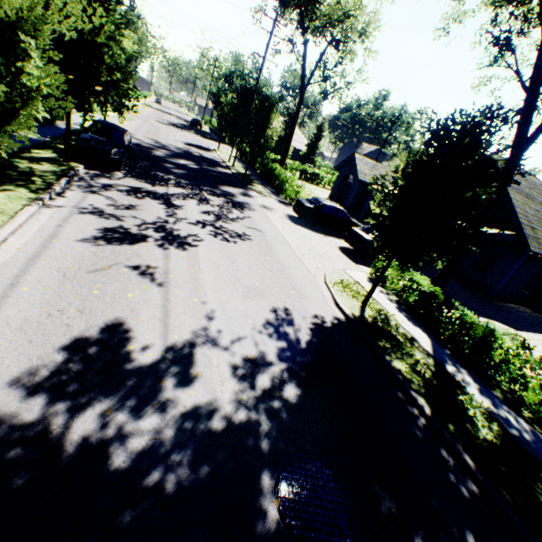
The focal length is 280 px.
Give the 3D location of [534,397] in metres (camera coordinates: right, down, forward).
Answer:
(7.46, 3.56, 8.05)

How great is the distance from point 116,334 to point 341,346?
5159 mm

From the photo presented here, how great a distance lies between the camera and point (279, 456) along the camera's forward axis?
13.7 ft

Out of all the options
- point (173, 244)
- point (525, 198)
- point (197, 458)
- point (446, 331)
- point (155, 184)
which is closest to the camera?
point (197, 458)

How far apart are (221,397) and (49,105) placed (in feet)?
20.9

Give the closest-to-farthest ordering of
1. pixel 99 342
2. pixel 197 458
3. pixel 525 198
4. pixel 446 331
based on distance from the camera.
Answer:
pixel 197 458 → pixel 99 342 → pixel 446 331 → pixel 525 198

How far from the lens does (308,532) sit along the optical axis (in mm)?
3472

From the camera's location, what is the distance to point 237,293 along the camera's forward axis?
25.3 feet

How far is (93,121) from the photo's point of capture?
1197cm

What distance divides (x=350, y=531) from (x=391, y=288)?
948cm

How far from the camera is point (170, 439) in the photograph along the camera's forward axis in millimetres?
3829

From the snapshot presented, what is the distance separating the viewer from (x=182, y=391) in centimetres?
452

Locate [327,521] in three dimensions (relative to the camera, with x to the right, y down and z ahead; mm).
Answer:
(729, 3232, 3657)

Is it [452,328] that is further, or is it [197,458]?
[452,328]

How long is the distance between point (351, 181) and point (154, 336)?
32116mm

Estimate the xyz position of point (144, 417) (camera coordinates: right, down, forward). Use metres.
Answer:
(-1.78, 2.05, 3.95)

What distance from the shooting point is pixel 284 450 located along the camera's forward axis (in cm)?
427

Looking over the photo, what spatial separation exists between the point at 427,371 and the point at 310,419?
14.1 ft

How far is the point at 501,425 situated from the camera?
6.62 meters

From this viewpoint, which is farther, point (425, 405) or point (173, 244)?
point (173, 244)

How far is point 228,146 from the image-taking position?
149 ft

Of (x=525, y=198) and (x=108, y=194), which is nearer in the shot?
(x=108, y=194)

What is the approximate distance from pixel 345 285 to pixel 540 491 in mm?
6849
